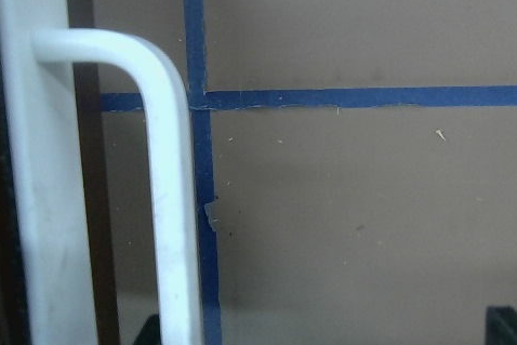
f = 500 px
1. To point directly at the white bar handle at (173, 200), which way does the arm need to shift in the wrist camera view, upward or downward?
up
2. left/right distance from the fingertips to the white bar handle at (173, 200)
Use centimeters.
left 4.1 cm
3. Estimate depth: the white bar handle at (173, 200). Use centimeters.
approx. 12.1 cm
